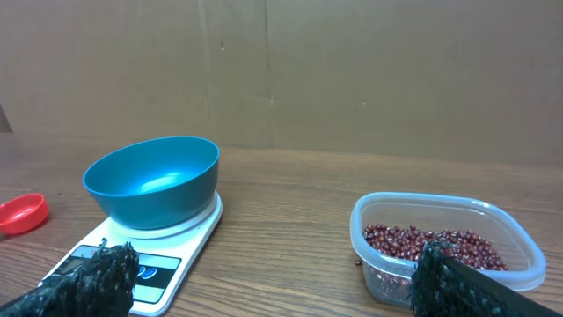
Prompt: Does the blue bowl @ (151,181) appear on the left or right relative to the tool tip?
Response: Left for the blue bowl @ (151,181).

Prompt: How far forward until the jaws are level with the blue bowl @ (151,181)?
Response: Close to 31.0 centimeters.

Prompt: How far off is the white scale @ (169,246) from the hand's fingertips?
Response: Estimated at 28.7 centimeters.

